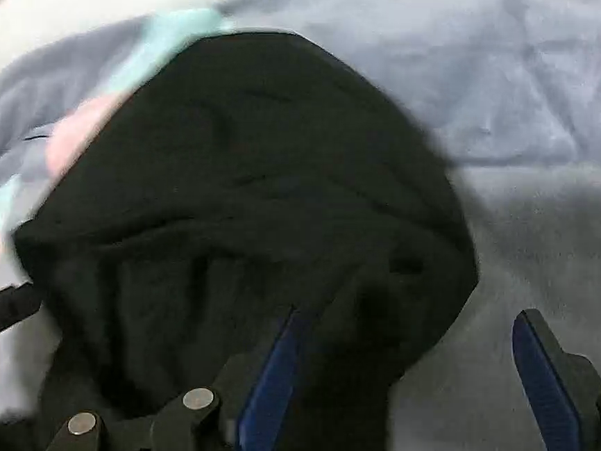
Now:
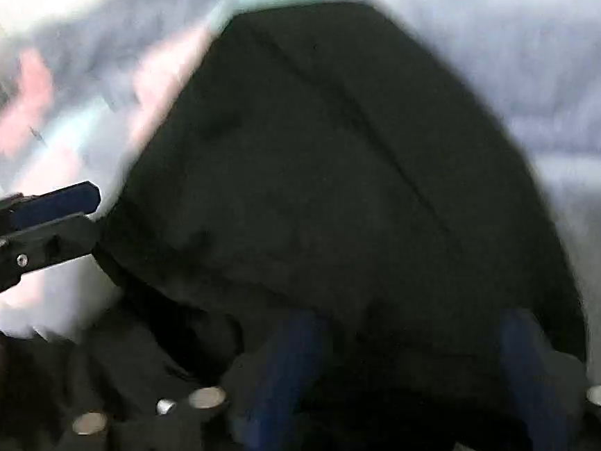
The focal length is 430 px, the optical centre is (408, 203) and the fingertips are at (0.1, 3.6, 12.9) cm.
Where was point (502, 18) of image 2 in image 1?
[369, 49]
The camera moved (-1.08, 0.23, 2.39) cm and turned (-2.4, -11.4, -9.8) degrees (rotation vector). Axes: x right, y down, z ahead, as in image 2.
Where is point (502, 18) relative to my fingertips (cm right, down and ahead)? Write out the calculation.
In image 1: (369, 49)
Lens distortion: too large to triangulate
Estimated depth ≈ 23.3 cm
Right of the camera ≈ 5.6 cm
Down from the camera ≈ -11.0 cm
From the fingertips = (right, down, depth) − fingertips = (5.6, -11.0, 23.3) − (0.1, 3.6, 12.9) = (5.5, -14.6, 10.4) cm
Would closing now pinch that exact spot? no
